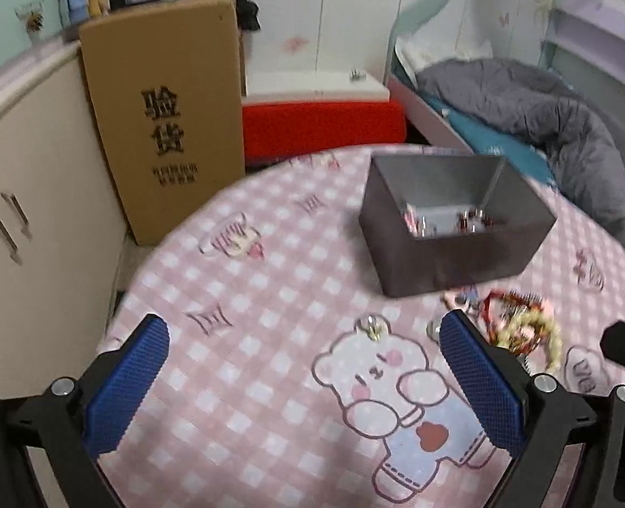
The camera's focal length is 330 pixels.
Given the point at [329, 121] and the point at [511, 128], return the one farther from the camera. point at [329, 121]
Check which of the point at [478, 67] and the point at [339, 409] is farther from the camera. point at [478, 67]
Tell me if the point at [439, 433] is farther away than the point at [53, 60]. no
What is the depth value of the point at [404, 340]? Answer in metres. 0.225
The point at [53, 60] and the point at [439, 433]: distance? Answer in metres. 1.004
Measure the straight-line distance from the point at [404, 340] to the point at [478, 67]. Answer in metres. 1.564
